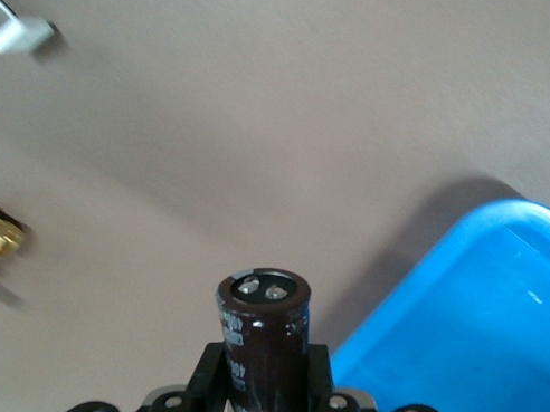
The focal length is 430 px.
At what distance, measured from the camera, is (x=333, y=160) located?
0.882 feet

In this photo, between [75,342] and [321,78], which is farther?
[75,342]

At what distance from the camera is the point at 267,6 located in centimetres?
25.1

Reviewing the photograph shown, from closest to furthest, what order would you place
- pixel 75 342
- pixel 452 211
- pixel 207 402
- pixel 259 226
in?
pixel 207 402
pixel 452 211
pixel 259 226
pixel 75 342

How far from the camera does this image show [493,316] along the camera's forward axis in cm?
27.7

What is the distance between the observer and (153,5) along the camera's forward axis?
0.261 meters

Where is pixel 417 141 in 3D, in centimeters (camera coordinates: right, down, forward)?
(8.6, -3.9, 25.7)

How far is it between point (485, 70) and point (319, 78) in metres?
0.094

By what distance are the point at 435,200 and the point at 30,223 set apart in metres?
0.282

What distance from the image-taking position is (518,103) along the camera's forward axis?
0.242 m

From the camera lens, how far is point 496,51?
0.776ft

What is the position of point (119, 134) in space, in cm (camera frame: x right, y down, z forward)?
(-10.1, -4.6, 28.8)

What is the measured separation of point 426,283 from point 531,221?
6.6 cm

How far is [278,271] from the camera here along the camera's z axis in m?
0.147

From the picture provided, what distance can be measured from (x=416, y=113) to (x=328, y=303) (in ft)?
0.453

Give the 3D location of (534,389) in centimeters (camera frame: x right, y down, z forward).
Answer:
(18.1, 12.7, 28.7)

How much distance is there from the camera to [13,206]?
317mm

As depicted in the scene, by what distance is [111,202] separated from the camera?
0.303 metres

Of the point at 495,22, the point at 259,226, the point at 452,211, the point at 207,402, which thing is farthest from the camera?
the point at 259,226

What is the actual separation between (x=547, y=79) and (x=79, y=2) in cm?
27.6

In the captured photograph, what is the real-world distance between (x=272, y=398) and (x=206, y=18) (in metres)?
0.215

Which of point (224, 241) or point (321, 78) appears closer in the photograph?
point (321, 78)
